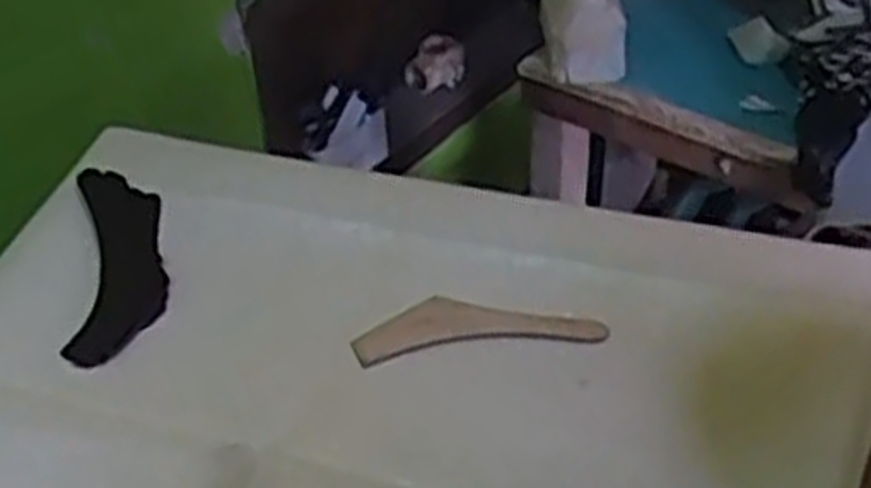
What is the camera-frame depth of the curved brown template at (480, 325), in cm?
72.9
